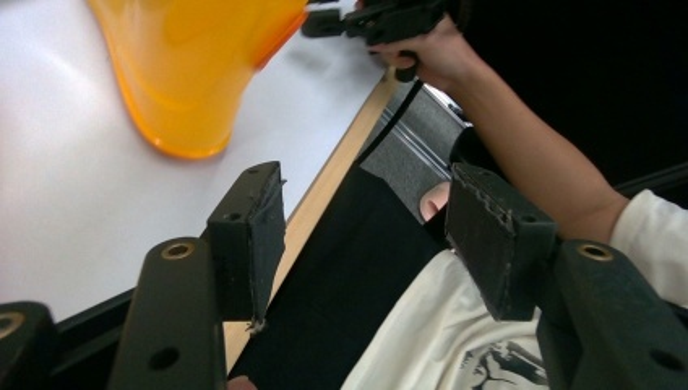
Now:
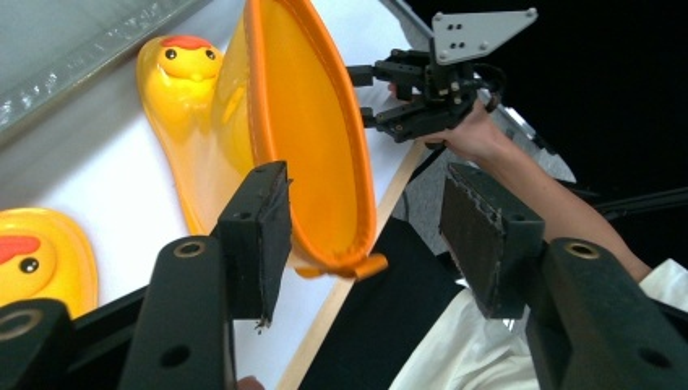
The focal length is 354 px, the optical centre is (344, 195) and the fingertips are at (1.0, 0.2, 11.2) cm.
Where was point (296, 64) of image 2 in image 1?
out of view
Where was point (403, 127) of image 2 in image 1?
[374, 23]
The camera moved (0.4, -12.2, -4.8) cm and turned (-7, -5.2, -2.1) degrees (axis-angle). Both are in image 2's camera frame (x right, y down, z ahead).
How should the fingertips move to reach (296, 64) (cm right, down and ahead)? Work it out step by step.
Same point in image 1: out of view, so can't triangulate
Estimated depth ~ 17.7 cm
Right of the camera = (x - centre x) * depth / focal length = (296 - 344) * 17.7 / 354 = -2.4 cm
Down from the camera = (y - centre y) * depth / focal length = (64 - 195) * 17.7 / 354 = -6.5 cm
Offset = (right, down, depth) - fingertips = (-2.4, -6.5, 17.7) - (1.0, 0.2, 11.2) = (-3.4, -6.7, 6.5) cm
Between the fingers? no
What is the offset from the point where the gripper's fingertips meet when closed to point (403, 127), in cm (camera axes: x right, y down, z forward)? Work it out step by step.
Same point in image 1: (374, 23)
Lens distortion: small
Without the rotation = (374, 23) rotated by (7, 5.2, 2.1) degrees = (418, -35)
Disparity in y = -35 - 127 = -162 px
Pixels from centre = -35 - 195 = -230 px
Depth = (focal length * move down - pixels from centre * move ahead) / disparity = (354 * (-12.2) - (-230) * (-4.8)) / (-162) = (-4318.8 - 1104) / (-162) = -5422.8 / (-162) = 33.5 cm
Right of the camera = (x - centre x) * depth / focal length = (403 - 344) * 33.5 / 354 = 5.6 cm
Down from the camera = (y - centre y) * depth / focal length = (127 - 195) * 33.5 / 354 = -6.4 cm
Offset = (right, down, depth) - fingertips = (5.6, -6.4, 33.5) - (1.0, 0.2, 11.2) = (4.6, -6.6, 22.3) cm
Between the fingers? no
